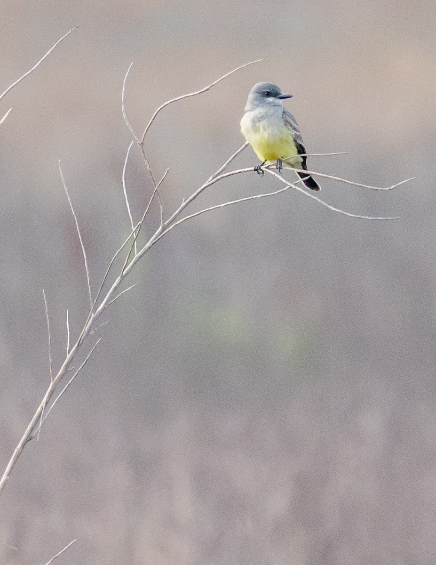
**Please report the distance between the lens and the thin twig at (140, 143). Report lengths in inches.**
63.9 inches

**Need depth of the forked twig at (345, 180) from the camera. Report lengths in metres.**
1.619 metres

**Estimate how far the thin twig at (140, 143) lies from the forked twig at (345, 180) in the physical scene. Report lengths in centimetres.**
33.7 centimetres

